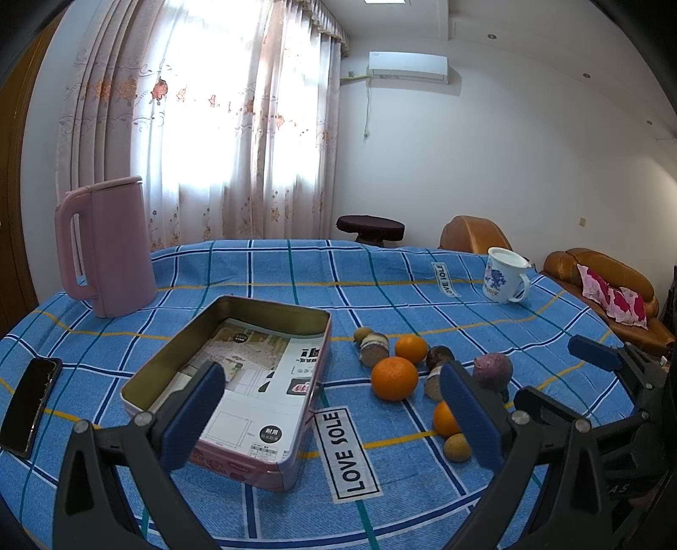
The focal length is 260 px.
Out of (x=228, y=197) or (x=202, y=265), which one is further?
(x=228, y=197)

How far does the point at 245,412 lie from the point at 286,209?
1.844m

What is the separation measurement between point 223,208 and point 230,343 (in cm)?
122.0

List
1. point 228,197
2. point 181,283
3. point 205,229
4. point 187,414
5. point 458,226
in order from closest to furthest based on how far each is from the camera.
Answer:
point 187,414 → point 181,283 → point 205,229 → point 228,197 → point 458,226

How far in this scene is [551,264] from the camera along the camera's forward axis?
188.7 cm

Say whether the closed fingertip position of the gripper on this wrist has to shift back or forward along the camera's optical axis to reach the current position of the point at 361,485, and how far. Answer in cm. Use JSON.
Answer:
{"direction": "forward", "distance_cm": 2.0}

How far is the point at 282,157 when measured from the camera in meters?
1.686

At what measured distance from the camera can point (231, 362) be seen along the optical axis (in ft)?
0.875

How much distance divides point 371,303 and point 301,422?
28.5 centimetres

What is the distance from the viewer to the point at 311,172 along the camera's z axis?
208.8 cm

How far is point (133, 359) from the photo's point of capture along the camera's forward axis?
23.1cm

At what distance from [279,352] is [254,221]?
1.413m

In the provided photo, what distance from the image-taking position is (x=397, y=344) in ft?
0.952

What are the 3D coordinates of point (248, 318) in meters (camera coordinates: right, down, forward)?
(-0.108, 0.038, 0.326)

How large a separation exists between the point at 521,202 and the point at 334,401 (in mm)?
2801

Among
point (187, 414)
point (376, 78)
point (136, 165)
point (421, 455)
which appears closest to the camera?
point (187, 414)

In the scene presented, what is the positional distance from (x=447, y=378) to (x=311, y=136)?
7.568ft

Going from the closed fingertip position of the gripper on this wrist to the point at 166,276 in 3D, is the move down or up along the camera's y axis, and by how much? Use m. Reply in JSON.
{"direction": "up", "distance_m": 0.061}

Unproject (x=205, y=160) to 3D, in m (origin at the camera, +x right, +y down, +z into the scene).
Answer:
(-0.626, -0.642, 1.069)

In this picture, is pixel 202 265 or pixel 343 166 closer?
pixel 202 265

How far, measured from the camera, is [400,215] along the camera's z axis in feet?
8.178

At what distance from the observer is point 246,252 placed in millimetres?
469

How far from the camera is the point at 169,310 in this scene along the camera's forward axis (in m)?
0.342

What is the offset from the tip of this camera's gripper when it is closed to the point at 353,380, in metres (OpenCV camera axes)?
(0.024, 0.062, 0.130)

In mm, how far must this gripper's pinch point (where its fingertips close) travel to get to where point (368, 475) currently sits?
114

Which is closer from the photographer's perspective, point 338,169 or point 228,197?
point 228,197

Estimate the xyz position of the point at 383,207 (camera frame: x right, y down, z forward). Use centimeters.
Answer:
(54.0, -83.4, 251.8)
